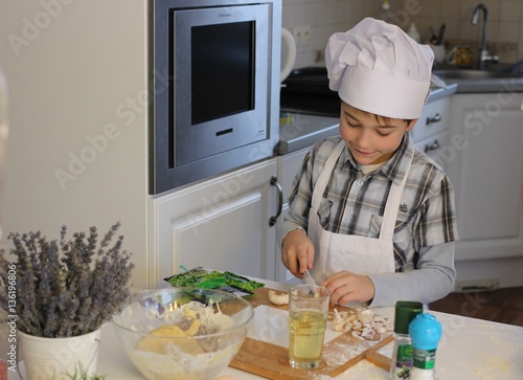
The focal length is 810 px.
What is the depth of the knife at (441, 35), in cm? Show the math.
Edges: (443, 23), (439, 45)
Physical span parallel to the image plane: about 11.8 cm
Span in the image = sqrt((443 - 439)^2 + (45 - 23)^2) = 22 px
Distance = focal length * physical span / span in the image = 810 * 11.8 / 22 = 434.5 cm
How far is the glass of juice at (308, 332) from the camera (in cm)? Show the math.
Edges: (309, 285), (306, 369)
Physical span parallel to the image plane: about 12.6 cm
Span in the image = sqrt((309 - 306)^2 + (369 - 285)^2) = 84 px
Distance = focal length * physical span / span in the image = 810 * 12.6 / 84 = 121.5 cm
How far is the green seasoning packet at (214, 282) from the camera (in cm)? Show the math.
Edges: (174, 274), (260, 287)
Physical span parallel to the image plane: about 16.2 cm
Span in the image = sqrt((260 - 174)^2 + (287 - 274)^2) = 87 px
Distance = focal length * physical span / span in the image = 810 * 16.2 / 87 = 150.8 cm
